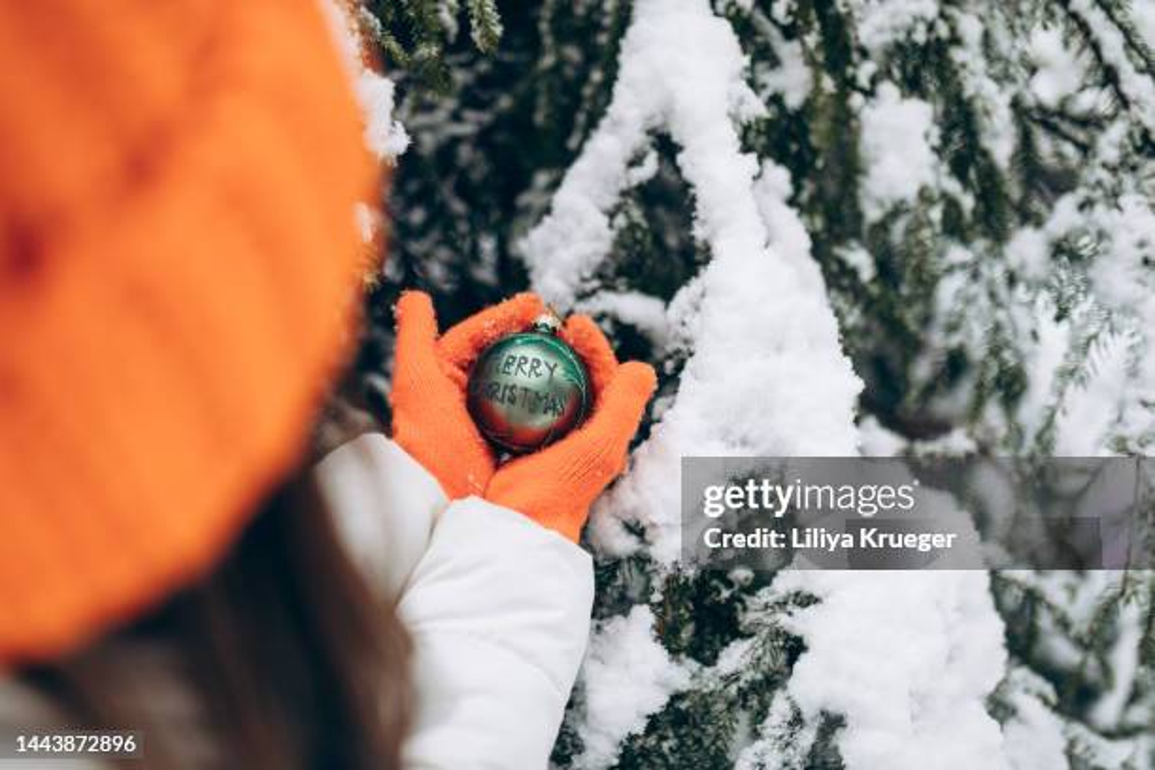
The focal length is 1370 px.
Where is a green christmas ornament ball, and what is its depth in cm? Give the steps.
Location: (529, 389)
Edge pixels: (493, 442), (559, 323)
Size in the image = √((559 − 493)² + (442 − 323)²) = 136 px
Actual size ≈ 7.1 cm
Distance from the camera = focal length × actual size / size in the image = 1370 × 7.1 / 136 = 71.5 cm
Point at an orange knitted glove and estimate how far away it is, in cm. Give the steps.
Location: (585, 448)
Edge pixels: (536, 521), (631, 361)
Size in the image = √((631 − 536)² + (521 − 361)²) = 186 px
Actual size ≈ 9.7 cm
Distance from the camera = focal length × actual size / size in the image = 1370 × 9.7 / 186 = 71.4 cm
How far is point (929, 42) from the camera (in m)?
0.80
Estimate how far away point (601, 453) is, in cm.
71.3
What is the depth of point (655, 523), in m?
0.74
